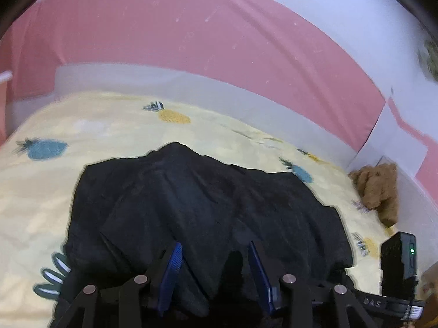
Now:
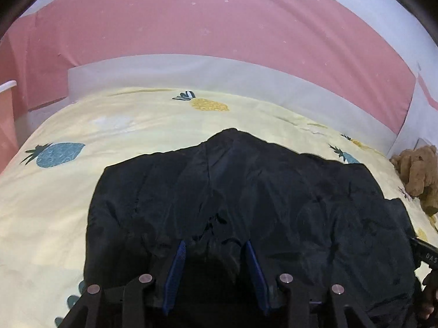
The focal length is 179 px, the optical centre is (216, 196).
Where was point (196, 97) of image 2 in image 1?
[164, 108]
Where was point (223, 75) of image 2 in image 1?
[192, 90]
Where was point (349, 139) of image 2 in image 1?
[304, 153]
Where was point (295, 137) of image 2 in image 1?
[246, 150]
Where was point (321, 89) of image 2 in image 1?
[281, 107]
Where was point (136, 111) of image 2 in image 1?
[111, 118]
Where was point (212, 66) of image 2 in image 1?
[183, 81]
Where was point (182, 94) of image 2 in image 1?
[152, 105]
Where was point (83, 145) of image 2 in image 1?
[66, 145]
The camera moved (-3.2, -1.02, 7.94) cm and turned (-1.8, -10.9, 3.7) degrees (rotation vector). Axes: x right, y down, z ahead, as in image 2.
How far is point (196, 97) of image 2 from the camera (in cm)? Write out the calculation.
Same point in image 1: (164, 108)
Lens distortion: too large to triangulate
Depth ≈ 50.7 cm
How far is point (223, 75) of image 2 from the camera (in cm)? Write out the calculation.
Same point in image 1: (192, 90)
Lens distortion: too large to triangulate
Depth ≈ 51.1 cm
